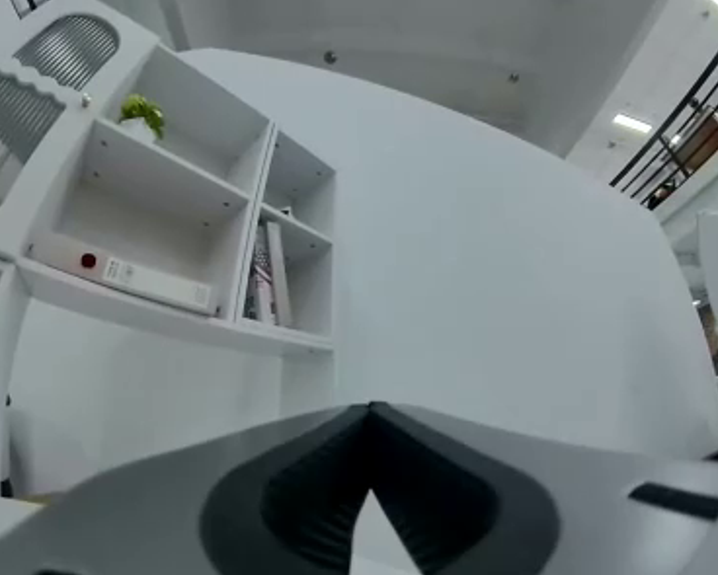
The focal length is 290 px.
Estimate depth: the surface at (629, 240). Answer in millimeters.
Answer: 1290
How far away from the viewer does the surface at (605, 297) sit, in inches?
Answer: 44.1
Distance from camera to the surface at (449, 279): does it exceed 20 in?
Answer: Yes
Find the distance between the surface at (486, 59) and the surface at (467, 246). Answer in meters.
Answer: 4.032
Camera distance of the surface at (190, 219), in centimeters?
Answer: 69.1
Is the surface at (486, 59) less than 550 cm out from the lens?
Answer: Yes
